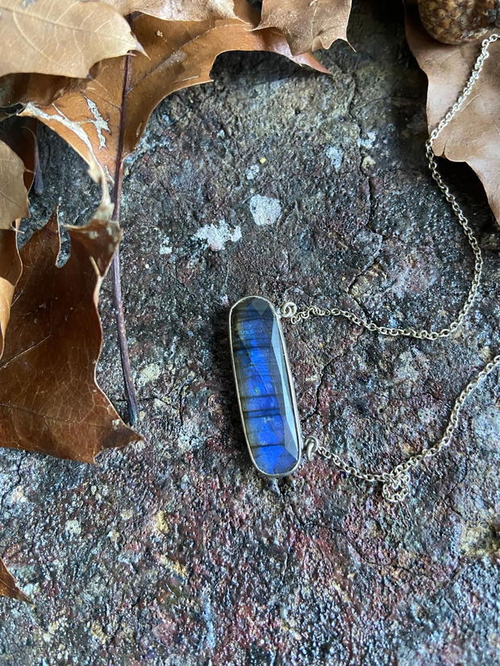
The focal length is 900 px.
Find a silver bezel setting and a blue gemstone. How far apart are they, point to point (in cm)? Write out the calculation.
Silver bezel setting: at (289, 379), depth ≈ 16.3 cm
Blue gemstone: at (264, 386), depth ≈ 16.2 cm
Gap in the image plane ≈ 0.5 cm
Depth gap = 16.3 - 16.2 = 0.1 cm
Straight-line distance = √(gap in the image plane² + depth gap²) = √(0.5² + 0.1²) = 0.5 cm
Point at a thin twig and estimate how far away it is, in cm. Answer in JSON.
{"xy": [114, 265], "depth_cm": 15.4}
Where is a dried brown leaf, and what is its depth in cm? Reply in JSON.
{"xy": [149, 82], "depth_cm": 16.0}
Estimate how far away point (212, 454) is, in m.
0.16
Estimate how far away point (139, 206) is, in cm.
17.6
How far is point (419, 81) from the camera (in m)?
0.18
